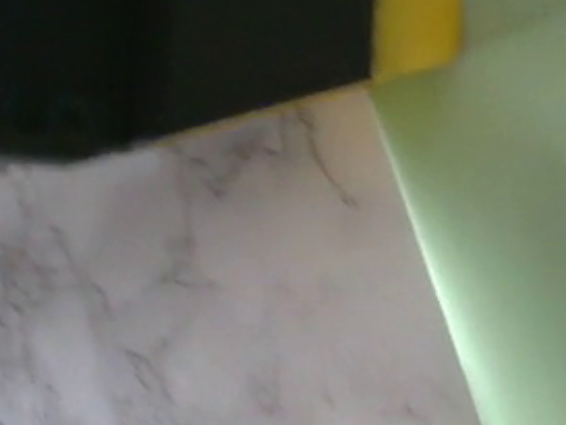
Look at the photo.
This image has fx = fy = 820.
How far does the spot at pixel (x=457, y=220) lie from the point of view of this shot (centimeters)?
The depth is 15.2 centimeters.

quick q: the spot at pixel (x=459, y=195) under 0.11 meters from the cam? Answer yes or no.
No

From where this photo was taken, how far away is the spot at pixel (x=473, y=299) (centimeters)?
About 14.8 centimeters from the camera.

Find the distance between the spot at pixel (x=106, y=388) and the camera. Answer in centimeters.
Somewhere near 19.6 centimeters.

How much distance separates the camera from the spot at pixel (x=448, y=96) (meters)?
It's about 0.156 meters away.

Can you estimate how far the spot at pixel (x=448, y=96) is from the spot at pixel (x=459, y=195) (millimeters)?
My estimate is 20 millimeters.

